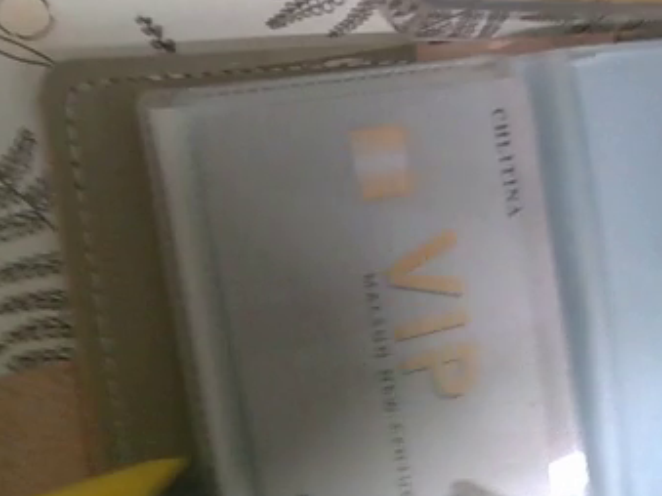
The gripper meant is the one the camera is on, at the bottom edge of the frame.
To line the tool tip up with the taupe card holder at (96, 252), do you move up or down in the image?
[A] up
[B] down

A

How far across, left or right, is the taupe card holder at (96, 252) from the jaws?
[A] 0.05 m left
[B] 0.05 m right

A

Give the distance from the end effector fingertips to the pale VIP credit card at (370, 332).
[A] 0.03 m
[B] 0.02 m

A

